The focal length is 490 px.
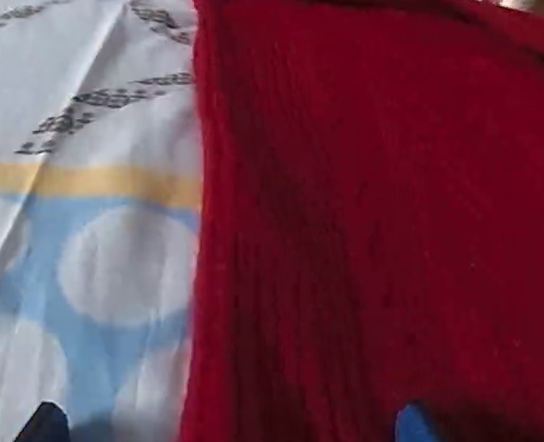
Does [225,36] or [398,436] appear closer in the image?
[398,436]

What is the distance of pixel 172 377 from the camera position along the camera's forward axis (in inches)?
5.05

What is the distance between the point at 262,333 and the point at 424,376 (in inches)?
2.00

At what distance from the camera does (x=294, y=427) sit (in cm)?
11.7

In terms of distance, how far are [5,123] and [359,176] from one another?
15.7cm

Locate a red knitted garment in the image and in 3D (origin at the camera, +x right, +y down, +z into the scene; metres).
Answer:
[427, 226], at (0.060, 0.001, 0.180)

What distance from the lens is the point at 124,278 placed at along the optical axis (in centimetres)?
14.9

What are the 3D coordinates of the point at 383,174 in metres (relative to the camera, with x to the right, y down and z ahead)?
(0.046, -0.019, 0.196)

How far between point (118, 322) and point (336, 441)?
7.1 centimetres

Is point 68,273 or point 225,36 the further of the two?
point 225,36

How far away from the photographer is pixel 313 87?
23.3cm

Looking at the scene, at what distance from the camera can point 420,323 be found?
148mm

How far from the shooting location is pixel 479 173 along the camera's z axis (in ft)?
0.694

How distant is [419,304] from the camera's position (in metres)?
0.154

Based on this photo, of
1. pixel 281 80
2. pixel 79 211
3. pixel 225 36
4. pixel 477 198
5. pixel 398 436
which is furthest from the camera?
pixel 225 36

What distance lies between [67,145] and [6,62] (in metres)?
0.095

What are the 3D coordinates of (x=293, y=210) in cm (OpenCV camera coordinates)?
(0.7, -0.4, 17.1)

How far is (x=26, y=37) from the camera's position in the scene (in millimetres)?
258
